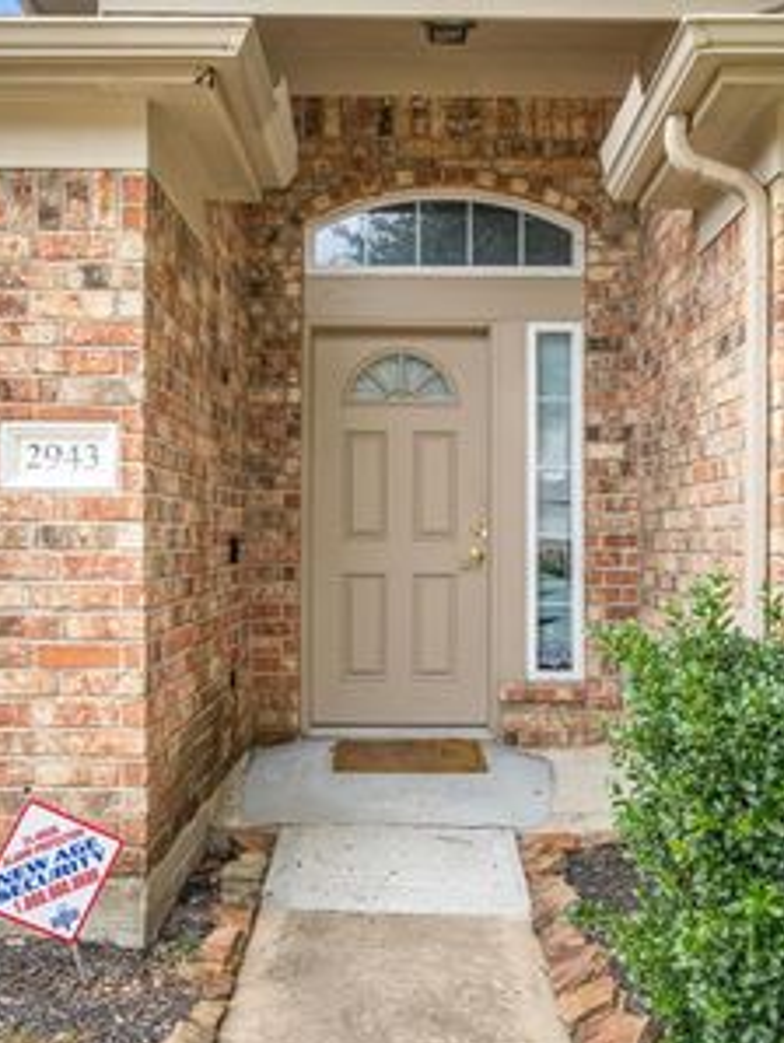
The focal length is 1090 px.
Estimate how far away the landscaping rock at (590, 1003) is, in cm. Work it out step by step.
Edges: (559, 1014), (616, 983)
Physical size ≈ 16.6 cm
Size in pixels = √((616 - 559)² + (1014 - 983)²) = 65 px
Depth = focal length · physical size / size in pixels = 1090 · 16.6 / 65 = 278.4 cm
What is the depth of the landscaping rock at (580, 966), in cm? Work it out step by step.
Edges: (551, 985), (605, 955)
Physical size ≈ 16.8 cm
Size in pixels = √((605 - 551)² + (985 - 955)²) = 62 px
Depth = focal length · physical size / size in pixels = 1090 · 16.8 / 62 = 295.4 cm
